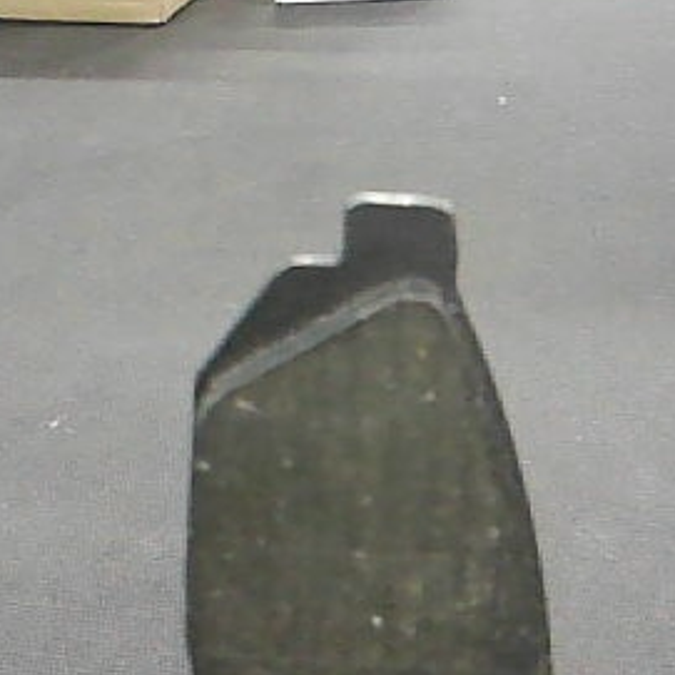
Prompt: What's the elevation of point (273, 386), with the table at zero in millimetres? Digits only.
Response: 262

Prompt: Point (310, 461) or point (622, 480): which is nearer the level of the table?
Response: point (622, 480)

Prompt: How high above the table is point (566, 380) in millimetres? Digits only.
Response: 0

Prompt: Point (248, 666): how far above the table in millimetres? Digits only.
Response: 240

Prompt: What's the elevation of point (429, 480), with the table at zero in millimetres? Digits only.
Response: 253

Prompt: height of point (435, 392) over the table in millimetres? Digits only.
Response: 260

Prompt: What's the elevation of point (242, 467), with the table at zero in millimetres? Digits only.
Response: 256

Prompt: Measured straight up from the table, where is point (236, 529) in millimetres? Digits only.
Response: 251

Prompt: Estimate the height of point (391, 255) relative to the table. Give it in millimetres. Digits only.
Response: 267

